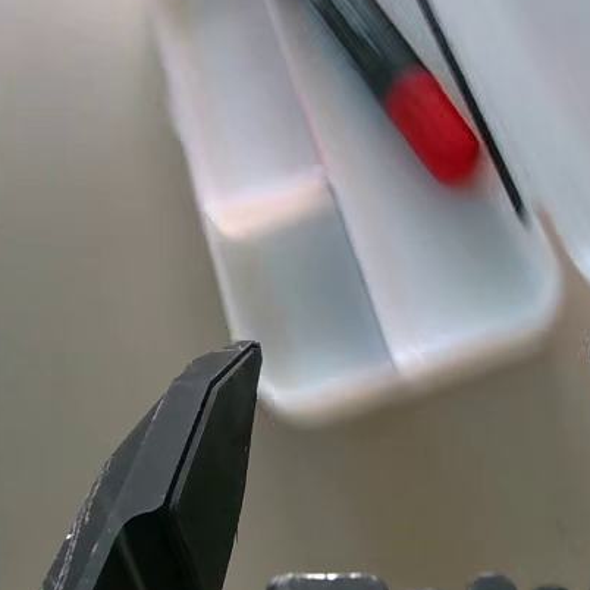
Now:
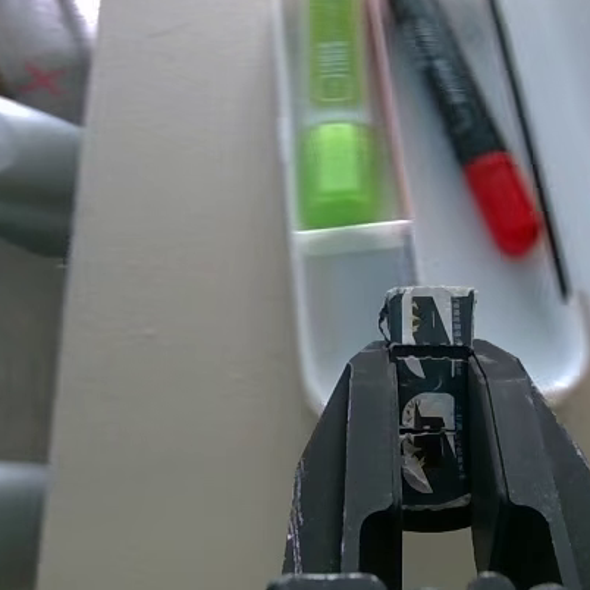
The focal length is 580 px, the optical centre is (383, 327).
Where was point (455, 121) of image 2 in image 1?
[363, 53]
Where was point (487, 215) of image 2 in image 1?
[418, 147]
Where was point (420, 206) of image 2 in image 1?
[343, 156]
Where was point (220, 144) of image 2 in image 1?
[119, 144]
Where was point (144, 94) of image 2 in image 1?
[29, 110]
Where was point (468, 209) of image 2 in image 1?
[397, 146]
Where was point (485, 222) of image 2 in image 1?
[417, 156]
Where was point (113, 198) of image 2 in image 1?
[16, 229]
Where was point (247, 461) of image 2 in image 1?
hidden
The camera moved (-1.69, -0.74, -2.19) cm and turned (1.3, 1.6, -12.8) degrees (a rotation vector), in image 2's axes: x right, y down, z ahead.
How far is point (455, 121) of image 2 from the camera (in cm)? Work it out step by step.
Same point in image 1: (363, 53)
Lens distortion: small
With the camera's turn undone = (363, 53) rotated by (-1.3, -1.6, 12.8) degrees = (406, 69)
Disparity in y = 69 - 121 = -52 px
Pixels from centre = 69 - 327 = -258 px
Depth = (focal length · move down - pixels from centre · move ahead) / disparity = (580 · (-0.74) - (-258) · (-2.19)) / (-52) = (-429.2 - 565.02) / (-52) = -994.22 / (-52) = 19.1 cm
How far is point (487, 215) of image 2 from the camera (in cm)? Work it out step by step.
Same point in image 1: (418, 147)
Lens distortion: small
With the camera's turn undone = (418, 147) rotated by (-1.3, -1.6, 12.8) degrees = (439, 172)
Disparity in x = 439 - 487 = -48 px
Pixels from centre = 439 - 383 = 56 px
Depth = (focal length · move right - pixels from centre · move ahead) / disparity = (580 · (-1.69) - 56 · (-2.19)) / (-48) = (-980.2 - (-122.64)) / (-48) = -857.56 / (-48) = 17.9 cm
